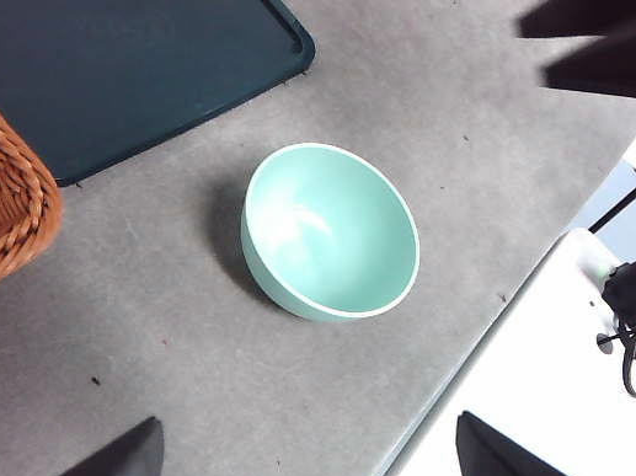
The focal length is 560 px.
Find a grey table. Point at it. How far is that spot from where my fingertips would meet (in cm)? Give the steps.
Where the fingertips would meet: at (316, 430), depth ≈ 12.3 cm
Grey table: at (155, 369), depth ≈ 31.9 cm
Forward = object depth - fingertip depth = 31.9 - 12.3 = 19.6 cm
Right of the fingertips ≈ -9.0 cm
Down from the fingertips ≈ 1.2 cm
Distance = sqrt(forward^2 + right^2 + down^2) = sqrt(19.6^2 + (-9.0)^2 + 1.2^2) = 21.6 cm
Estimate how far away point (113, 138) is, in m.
0.360
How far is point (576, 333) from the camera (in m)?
0.480
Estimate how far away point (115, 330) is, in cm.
31.8
